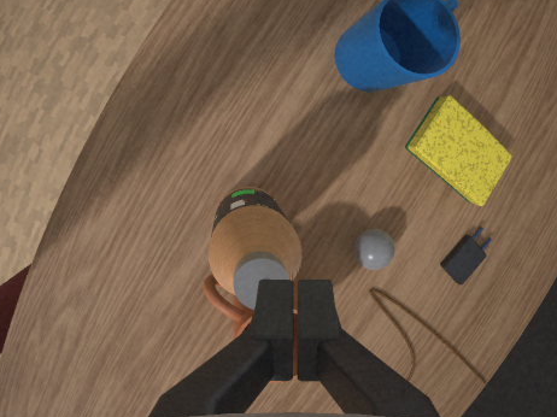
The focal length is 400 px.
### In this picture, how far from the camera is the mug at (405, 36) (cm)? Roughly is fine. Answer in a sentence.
From the lens, the mug at (405, 36) is about 33 cm away.

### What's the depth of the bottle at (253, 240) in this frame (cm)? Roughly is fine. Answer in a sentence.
Relative to the camera, the bottle at (253, 240) sits at a depth of 23 cm.

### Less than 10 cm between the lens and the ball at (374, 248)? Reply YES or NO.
NO.

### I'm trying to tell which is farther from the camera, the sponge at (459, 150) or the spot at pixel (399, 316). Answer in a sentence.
Between the spot at pixel (399, 316) and the sponge at (459, 150), the one that lies farther from the camera is the spot at pixel (399, 316).

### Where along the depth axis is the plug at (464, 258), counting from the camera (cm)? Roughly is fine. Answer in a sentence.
The camera is separated from the plug at (464, 258) by 40 cm.

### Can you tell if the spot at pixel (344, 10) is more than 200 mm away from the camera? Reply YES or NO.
YES.

